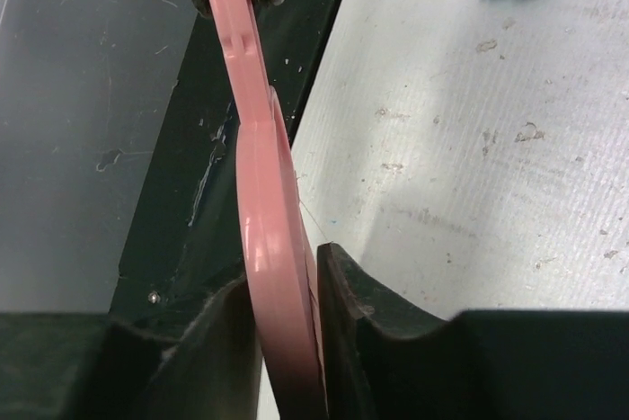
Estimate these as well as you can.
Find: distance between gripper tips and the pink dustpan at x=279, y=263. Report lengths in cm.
6.5
